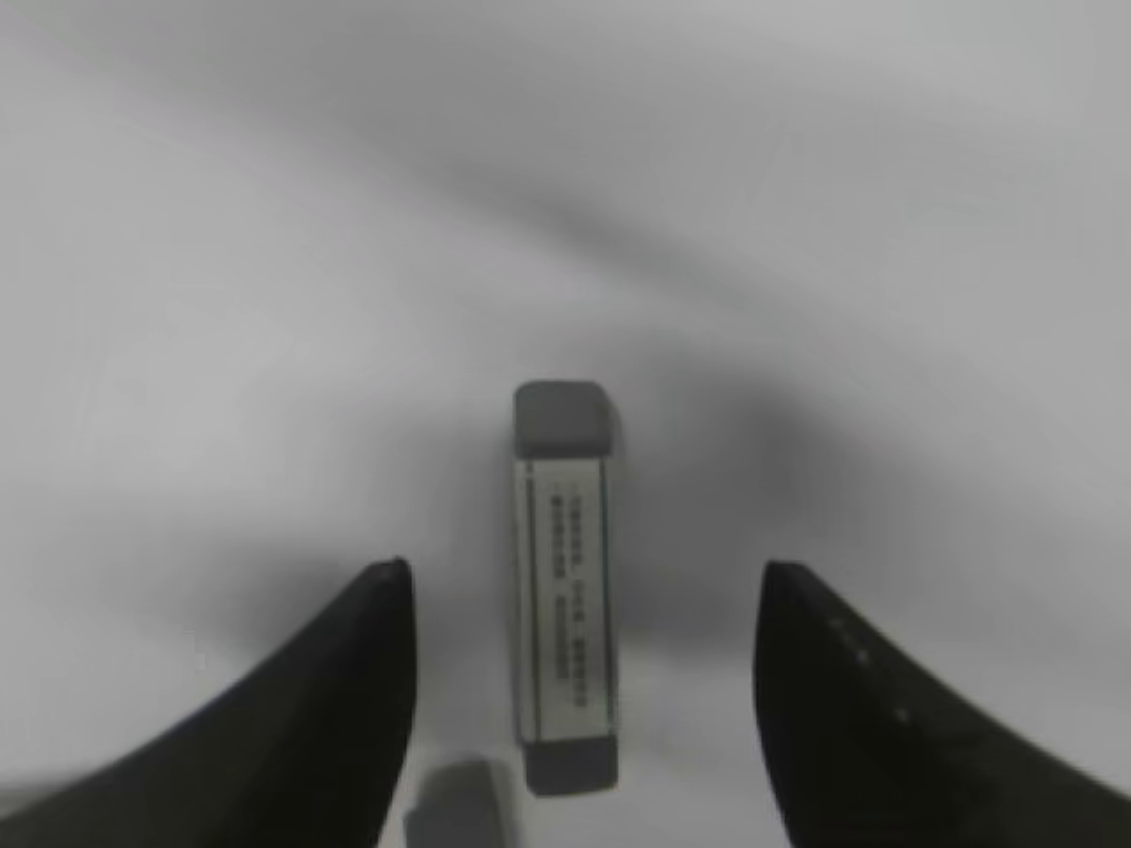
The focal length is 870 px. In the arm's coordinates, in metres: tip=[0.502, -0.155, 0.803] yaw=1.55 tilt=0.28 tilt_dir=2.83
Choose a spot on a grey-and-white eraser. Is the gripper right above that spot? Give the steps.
Grey-and-white eraser: at (562, 419)
Spot straight below the gripper: (572, 597)
Error right in the image ~ -0.001 m
Error up in the image ~ 0.028 m
Image right, in the arm's axes = (cos(yaw), sin(yaw)) = (cos(1.55), sin(1.55)) = (0.021, 1.000)
Image up, in the arm's axes = (-sin(yaw), cos(yaw)) = (-1.000, 0.021)
Move = error right * image right + error up * image up = -0.001 * (0.021, 1.000) + 0.028 * (-1.000, 0.021) = (-0.028, 0.000) m
New position = tip + move = (0.502, -0.155) + (-0.028, 0.000) = (0.474, -0.155) m
Distance to move = sqrt((-0.028)**2 + 0.000**2) = 0.028 m
Lined up (within 0.02 m)? 0.028 >= 0.02, so no
